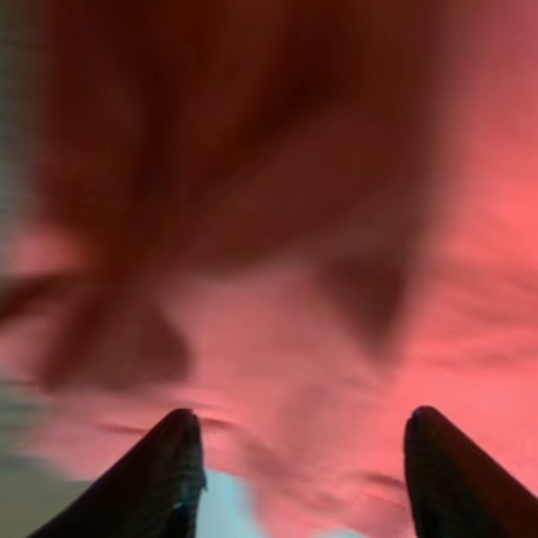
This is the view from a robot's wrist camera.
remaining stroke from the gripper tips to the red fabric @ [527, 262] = 54mm
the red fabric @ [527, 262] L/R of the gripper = Right
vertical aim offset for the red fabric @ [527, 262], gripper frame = Up: 7mm
